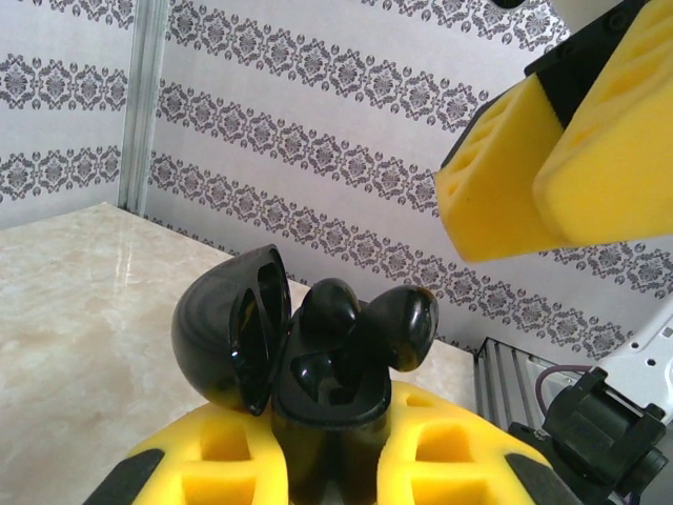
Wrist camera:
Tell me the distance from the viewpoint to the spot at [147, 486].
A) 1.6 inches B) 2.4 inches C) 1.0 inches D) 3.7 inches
B
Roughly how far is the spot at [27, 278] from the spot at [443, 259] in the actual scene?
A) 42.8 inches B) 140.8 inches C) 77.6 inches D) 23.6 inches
D
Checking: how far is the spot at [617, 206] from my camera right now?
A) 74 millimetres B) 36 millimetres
A
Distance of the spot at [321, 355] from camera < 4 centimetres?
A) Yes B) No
B
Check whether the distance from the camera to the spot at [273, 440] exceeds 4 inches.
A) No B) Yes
A
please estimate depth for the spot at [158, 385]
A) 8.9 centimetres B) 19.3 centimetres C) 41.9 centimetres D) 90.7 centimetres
C
